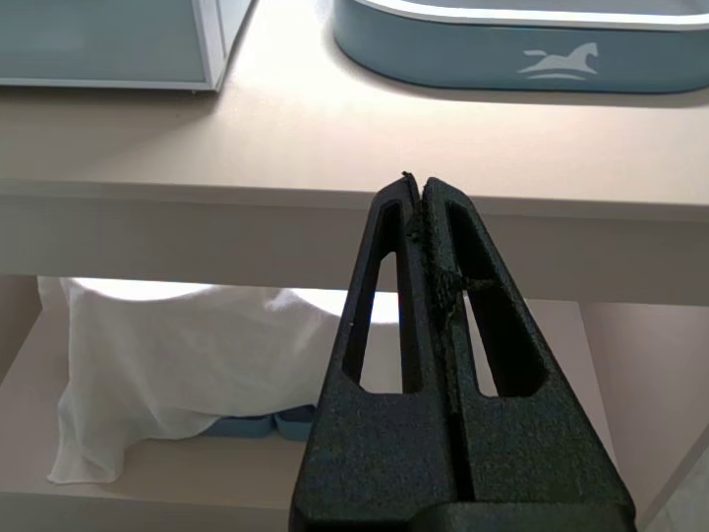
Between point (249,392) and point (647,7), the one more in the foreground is point (647,7).
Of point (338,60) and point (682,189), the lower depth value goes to point (682,189).
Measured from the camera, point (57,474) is 78.6cm away.
